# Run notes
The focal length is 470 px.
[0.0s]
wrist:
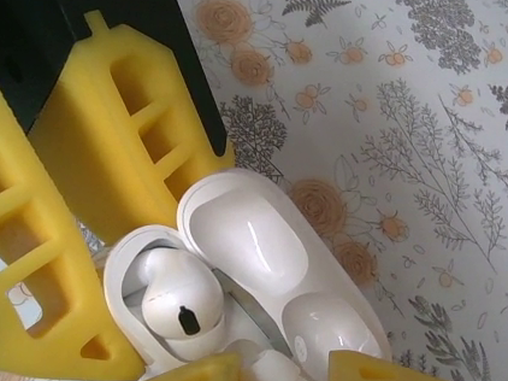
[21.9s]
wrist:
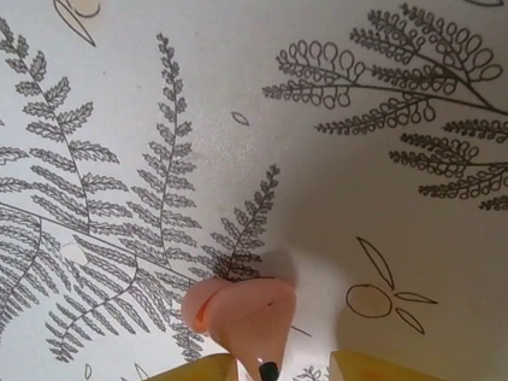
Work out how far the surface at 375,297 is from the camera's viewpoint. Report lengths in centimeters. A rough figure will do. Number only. 9
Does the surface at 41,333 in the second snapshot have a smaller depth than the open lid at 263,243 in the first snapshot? nope
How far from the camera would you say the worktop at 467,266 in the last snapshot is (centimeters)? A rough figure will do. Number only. 8
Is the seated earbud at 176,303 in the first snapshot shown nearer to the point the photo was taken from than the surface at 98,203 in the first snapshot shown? yep
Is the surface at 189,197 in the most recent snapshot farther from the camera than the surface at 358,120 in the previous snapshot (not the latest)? nope
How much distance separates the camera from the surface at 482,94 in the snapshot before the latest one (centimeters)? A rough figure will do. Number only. 36
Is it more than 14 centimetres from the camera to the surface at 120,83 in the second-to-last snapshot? nope
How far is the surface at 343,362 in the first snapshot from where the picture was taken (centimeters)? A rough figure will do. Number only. 8
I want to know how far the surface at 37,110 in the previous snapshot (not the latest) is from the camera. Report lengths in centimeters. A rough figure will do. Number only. 10
